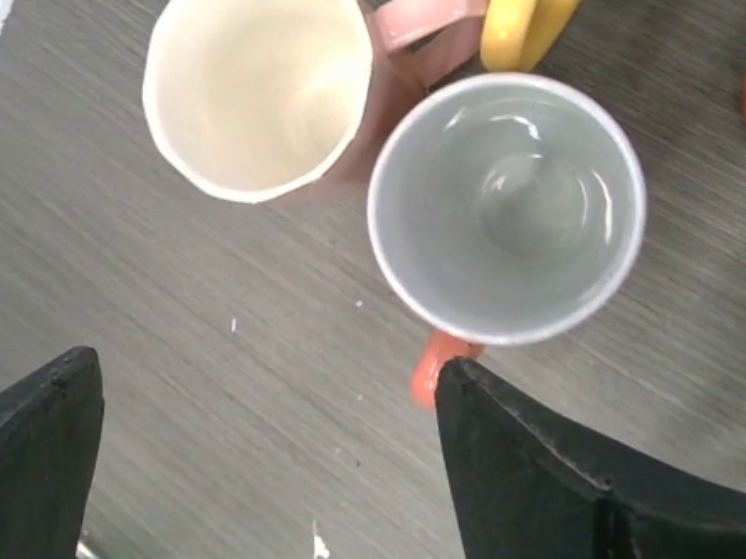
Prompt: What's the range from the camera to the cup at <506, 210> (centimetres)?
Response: The cup at <506, 210> sits about 30.1 cm away.

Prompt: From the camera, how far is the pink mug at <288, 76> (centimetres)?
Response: 31.4 cm, roughly.

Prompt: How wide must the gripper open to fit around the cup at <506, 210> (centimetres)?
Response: 7.9 cm

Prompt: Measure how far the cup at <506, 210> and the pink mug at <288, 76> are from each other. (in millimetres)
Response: Just about 109 mm.

